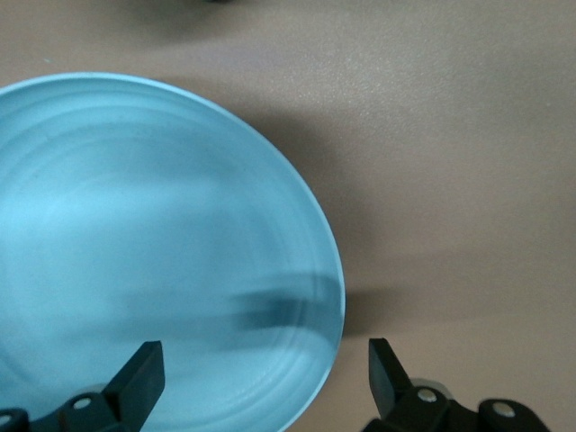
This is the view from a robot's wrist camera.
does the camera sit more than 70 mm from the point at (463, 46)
yes
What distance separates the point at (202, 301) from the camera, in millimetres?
183 mm
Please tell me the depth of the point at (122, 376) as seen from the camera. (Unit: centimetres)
11.9 cm
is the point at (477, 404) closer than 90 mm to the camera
no
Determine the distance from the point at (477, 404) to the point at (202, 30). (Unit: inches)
9.6 in
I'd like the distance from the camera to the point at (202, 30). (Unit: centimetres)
14.8 cm
